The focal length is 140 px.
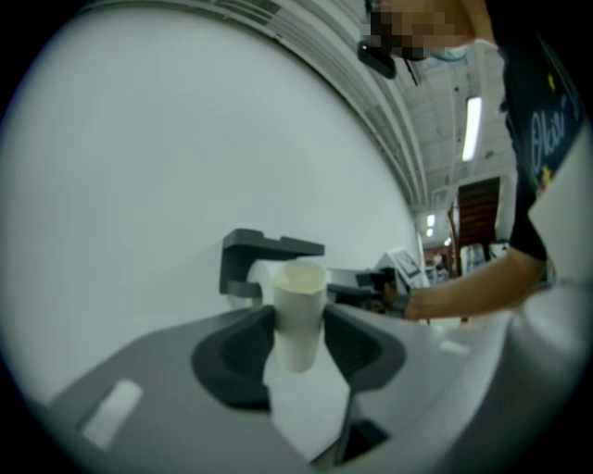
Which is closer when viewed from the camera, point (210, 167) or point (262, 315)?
point (262, 315)

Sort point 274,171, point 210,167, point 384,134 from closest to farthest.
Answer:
1. point 210,167
2. point 274,171
3. point 384,134

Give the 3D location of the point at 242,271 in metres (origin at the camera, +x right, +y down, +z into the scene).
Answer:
(-0.101, 0.063, 0.237)

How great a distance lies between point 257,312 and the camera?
0.265ft

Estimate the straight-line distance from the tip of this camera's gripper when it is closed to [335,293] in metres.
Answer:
0.082

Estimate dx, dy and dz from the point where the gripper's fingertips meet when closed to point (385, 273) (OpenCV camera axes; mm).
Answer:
(127, 4, 83)

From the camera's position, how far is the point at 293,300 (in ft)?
0.274

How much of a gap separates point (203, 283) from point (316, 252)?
20.0 cm

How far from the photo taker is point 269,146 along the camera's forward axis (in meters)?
0.328

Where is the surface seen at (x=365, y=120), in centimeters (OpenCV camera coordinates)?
(69.6, -120.8, 112.3)

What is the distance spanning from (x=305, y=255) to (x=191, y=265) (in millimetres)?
193

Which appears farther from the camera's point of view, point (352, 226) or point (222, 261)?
point (352, 226)

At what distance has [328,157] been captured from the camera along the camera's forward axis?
0.525 meters

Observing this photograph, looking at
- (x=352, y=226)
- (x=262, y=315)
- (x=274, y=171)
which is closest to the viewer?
(x=262, y=315)

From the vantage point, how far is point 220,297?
213 millimetres

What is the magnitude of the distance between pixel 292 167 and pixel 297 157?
53mm

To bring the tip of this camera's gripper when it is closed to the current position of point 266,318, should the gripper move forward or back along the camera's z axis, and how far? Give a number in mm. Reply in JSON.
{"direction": "back", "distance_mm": 24}

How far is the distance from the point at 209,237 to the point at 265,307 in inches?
7.31

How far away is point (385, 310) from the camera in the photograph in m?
0.168

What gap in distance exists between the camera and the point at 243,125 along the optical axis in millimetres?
283

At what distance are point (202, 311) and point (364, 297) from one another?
255 mm

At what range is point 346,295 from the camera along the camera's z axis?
0.176 m

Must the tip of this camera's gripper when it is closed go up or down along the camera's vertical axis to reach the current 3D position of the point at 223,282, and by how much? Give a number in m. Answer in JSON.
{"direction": "down", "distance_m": 0.026}

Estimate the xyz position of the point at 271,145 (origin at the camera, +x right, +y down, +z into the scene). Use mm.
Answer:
(-74, -244, 332)

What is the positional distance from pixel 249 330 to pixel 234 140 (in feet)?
1.174

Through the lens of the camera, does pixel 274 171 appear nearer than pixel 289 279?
No

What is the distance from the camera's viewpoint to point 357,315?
7.3 centimetres
